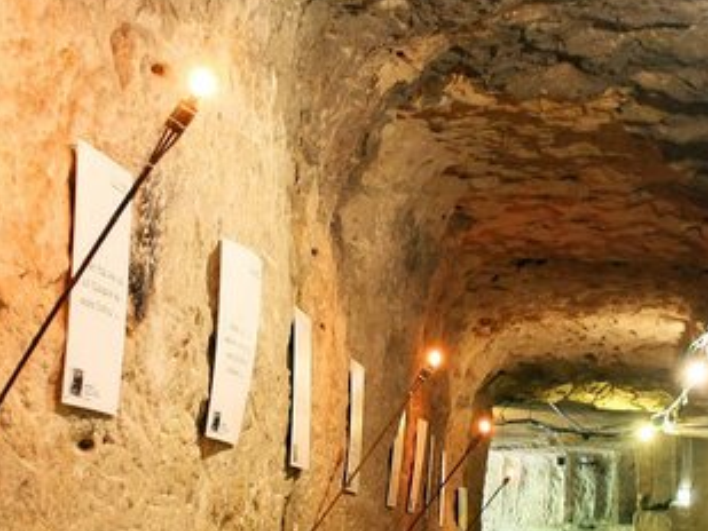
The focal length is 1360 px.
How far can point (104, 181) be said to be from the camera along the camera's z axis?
4096mm

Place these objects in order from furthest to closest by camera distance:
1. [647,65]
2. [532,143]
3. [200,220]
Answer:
[532,143], [647,65], [200,220]

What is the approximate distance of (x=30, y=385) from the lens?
12.1 ft

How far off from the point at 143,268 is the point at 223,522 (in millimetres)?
1361

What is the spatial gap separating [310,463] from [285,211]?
4.50ft

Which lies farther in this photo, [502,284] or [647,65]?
[502,284]

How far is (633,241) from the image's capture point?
10068 mm

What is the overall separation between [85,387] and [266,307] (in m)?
2.00

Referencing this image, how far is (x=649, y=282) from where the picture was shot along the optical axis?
11.2 m

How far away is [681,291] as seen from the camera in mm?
11311

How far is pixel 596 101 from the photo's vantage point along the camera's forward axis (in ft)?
24.2

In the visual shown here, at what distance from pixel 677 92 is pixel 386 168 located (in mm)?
1710

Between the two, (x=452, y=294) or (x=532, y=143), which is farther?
(x=452, y=294)

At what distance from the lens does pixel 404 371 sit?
31.4 ft

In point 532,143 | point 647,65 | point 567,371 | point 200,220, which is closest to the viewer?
point 200,220

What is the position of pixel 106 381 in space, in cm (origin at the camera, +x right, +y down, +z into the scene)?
(-74, 35, 410)

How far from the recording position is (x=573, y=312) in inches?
489

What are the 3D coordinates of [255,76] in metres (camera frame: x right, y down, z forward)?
(-0.40, -0.76, 5.62)

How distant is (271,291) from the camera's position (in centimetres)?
598

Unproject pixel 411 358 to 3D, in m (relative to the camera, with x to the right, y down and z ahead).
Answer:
(0.41, 0.67, 9.78)

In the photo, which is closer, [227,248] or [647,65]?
[227,248]

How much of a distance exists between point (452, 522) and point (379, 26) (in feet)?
26.1

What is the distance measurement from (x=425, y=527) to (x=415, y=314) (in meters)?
2.43
